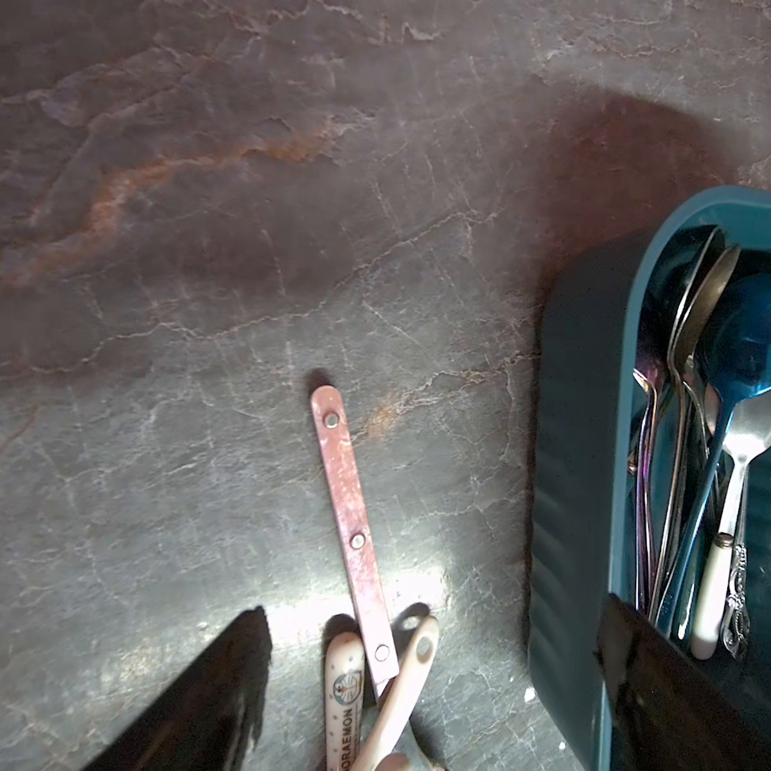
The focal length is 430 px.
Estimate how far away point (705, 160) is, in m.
0.235
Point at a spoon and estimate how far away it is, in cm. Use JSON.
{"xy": [756, 426], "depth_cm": 21.4}
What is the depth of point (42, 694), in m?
0.142
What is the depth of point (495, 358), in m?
0.196
